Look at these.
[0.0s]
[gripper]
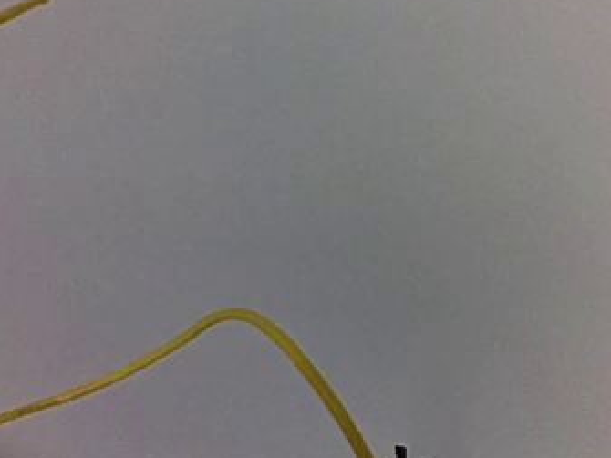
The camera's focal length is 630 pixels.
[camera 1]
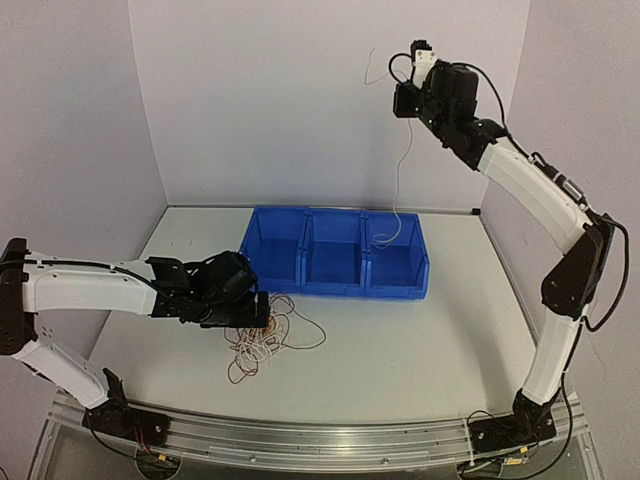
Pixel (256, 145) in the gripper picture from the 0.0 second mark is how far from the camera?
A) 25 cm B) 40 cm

B) 40 cm

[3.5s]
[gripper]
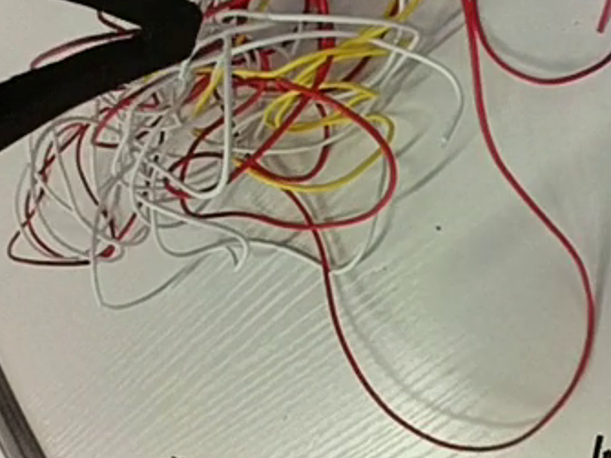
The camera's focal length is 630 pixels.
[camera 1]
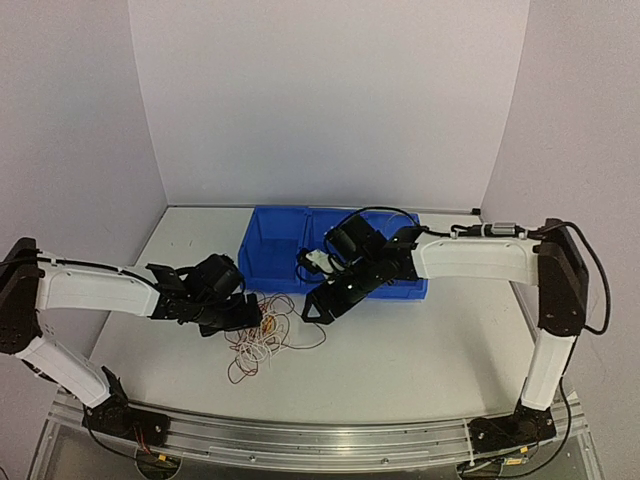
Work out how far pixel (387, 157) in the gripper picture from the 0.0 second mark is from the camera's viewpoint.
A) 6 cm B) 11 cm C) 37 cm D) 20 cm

C) 37 cm

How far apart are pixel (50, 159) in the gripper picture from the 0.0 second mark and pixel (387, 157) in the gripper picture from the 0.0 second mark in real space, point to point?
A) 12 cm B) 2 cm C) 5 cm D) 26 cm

D) 26 cm

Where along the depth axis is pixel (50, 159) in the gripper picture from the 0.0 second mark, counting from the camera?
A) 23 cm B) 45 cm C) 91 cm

B) 45 cm

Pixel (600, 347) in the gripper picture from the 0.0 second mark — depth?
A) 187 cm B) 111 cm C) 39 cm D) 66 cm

C) 39 cm

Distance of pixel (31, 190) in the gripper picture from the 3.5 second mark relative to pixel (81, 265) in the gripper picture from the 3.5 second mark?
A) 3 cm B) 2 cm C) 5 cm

C) 5 cm

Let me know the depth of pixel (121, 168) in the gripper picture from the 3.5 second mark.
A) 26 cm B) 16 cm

A) 26 cm

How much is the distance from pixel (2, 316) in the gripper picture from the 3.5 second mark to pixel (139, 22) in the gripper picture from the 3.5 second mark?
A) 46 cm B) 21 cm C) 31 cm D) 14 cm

B) 21 cm

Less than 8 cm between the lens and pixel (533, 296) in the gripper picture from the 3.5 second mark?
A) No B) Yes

A) No

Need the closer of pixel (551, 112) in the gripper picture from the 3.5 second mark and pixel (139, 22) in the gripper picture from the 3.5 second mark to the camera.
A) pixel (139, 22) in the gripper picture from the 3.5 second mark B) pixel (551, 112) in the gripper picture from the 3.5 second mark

A) pixel (139, 22) in the gripper picture from the 3.5 second mark

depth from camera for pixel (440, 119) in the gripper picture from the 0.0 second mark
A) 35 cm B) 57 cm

A) 35 cm

